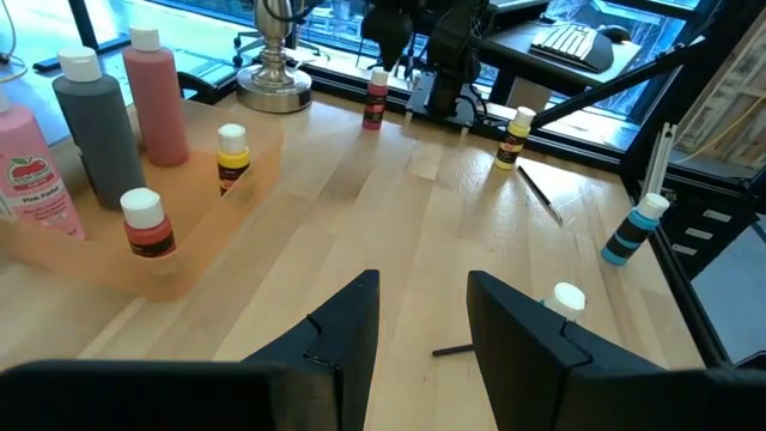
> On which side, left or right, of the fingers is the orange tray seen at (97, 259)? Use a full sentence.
The orange tray seen at (97, 259) lies to the gripper's left.
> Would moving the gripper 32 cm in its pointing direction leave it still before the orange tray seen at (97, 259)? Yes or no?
No
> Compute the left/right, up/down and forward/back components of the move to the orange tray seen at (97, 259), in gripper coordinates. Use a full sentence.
The fingertips will meet the orange tray seen at (97, 259) after a gripper-frame move of 25.0 cm to the left, 8.4 cm down and 19.0 cm forward.
